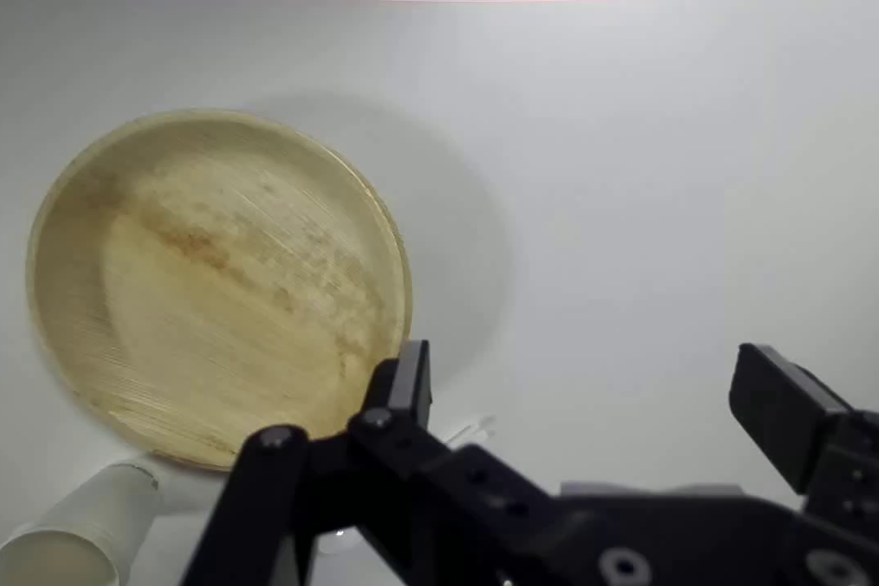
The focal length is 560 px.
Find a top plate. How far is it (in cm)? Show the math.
Location: (221, 282)
Edges: (113, 427), (314, 142)
Size in the image = √((314 − 113)² + (427 − 142)²) = 349 px
Physical size ≈ 24.9 cm
Depth = focal length × physical size ÷ size in the image = 560 × 24.9 ÷ 349 = 40.0 cm
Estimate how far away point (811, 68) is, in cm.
42.9
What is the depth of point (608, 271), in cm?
45.2
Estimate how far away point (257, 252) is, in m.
0.397
